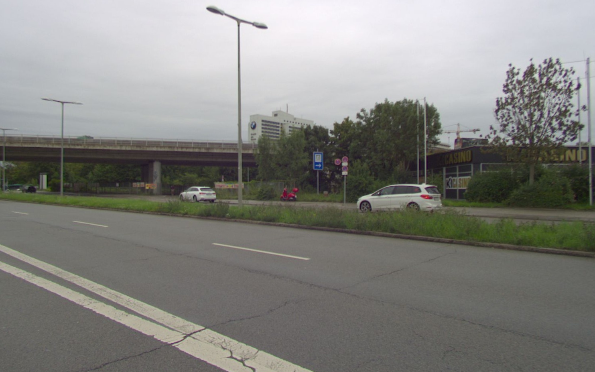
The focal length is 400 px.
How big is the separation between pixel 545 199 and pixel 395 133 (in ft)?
46.0

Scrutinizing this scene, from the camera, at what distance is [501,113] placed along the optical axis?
27.2 m

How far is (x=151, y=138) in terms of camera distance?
58.6 m

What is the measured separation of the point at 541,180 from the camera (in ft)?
87.6

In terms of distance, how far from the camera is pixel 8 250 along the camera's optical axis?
8.45m

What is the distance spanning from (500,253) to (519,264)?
1.16 meters

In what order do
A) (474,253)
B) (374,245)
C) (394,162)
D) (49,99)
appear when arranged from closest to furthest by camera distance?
(474,253), (374,245), (49,99), (394,162)

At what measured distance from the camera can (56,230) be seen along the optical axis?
12.4 m

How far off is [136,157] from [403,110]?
4350cm

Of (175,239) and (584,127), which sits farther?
(584,127)

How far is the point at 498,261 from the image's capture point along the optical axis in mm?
7824

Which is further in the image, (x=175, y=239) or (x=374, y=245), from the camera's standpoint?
(x=175, y=239)

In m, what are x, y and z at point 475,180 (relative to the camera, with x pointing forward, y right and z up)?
(27.57, 11.58, 0.36)

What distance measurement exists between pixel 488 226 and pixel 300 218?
520 centimetres

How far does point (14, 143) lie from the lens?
55403mm

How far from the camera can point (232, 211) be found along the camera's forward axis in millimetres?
15457

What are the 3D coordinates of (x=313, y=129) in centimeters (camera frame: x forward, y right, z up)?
(4386, 171, 598)

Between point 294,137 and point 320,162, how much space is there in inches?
132

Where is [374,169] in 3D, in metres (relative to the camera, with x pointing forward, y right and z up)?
(37.54, 7.00, 1.53)

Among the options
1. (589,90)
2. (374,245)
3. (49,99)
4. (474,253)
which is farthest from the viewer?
(49,99)

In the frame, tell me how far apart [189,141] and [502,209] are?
152ft

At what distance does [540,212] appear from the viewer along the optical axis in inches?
928
